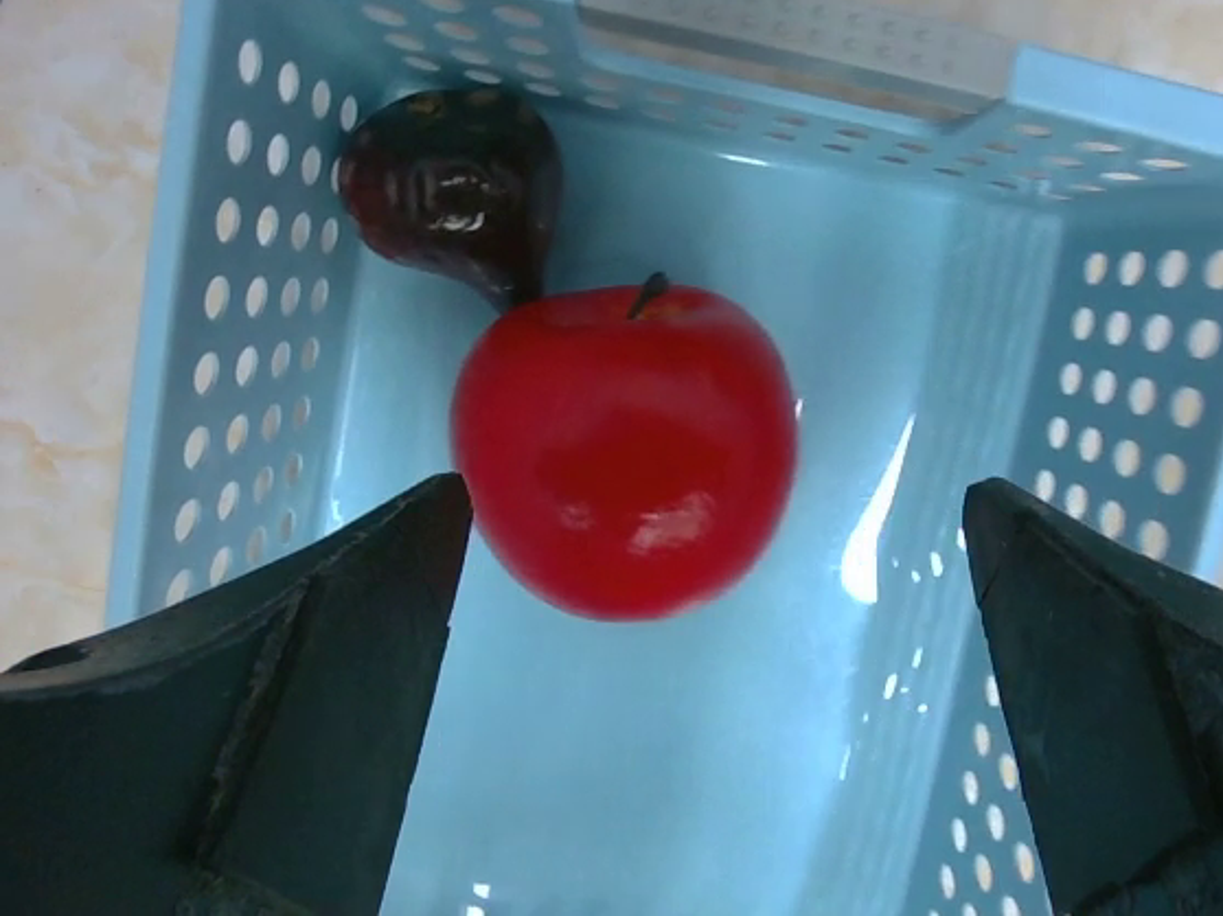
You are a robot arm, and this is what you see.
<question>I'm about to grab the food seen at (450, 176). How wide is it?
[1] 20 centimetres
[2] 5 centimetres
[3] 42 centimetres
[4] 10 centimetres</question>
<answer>2</answer>
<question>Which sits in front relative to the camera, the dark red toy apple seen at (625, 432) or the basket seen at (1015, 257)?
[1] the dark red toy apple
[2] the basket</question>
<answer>1</answer>
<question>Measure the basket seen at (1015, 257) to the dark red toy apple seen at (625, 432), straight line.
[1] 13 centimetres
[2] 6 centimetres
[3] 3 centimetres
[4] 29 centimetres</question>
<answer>1</answer>
